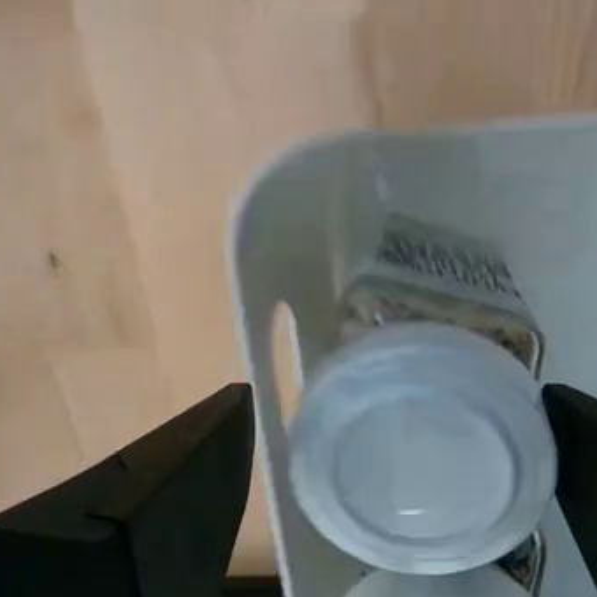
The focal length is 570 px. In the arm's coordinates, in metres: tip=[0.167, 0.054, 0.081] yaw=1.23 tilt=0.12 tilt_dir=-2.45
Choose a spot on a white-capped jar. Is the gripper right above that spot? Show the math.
White-capped jar: pixel (424, 445)
Where the gripper would land: (401, 415)
Error right in the picture ≈ 0.003 m
Error up in the picture ≈ 0.005 m, ignoring height (the point only appears below the landing spot because of the viewpoint)
Picture right, in the arm's axes = (cos(yaw), sin(yaw)) = (cos(1.23), sin(1.23)) = (0.334, 0.942)
Picture up, in the arm's axes = (-sin(yaw), cos(yaw)) = (-0.942, 0.334)
Move = error right × picture right + error up × picture up = 0.003 × (0.334, 0.942) + 0.005 × (-0.942, 0.334) = (-0.004, 0.004) m
Target = tip + move = (0.167, 0.054) + (-0.004, 0.004) = (0.163, 0.058) m
Length of the move = √((-0.004)² + 0.004²) = 0.006 m
Lined up (within 0.02 m)? 0.006 < 0.02, so yes
